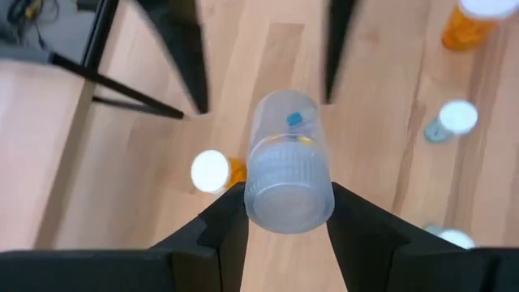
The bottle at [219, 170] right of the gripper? Nope
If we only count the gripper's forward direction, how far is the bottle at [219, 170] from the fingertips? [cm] ~15 centimeters
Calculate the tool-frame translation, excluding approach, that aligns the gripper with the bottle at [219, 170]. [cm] 5 centimeters left, 6 centimeters down
